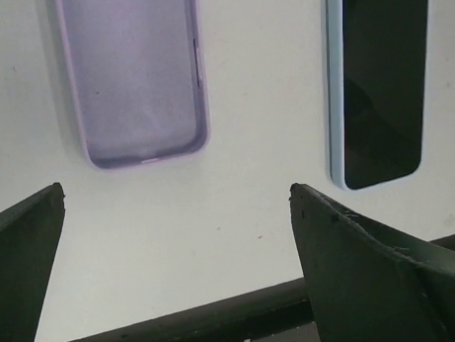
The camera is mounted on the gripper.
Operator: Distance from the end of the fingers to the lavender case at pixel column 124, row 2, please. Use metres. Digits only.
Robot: 0.117
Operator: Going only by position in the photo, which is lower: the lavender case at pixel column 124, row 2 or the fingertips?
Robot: the fingertips
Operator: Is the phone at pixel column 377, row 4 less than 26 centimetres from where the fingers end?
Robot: yes
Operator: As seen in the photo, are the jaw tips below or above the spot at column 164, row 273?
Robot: above
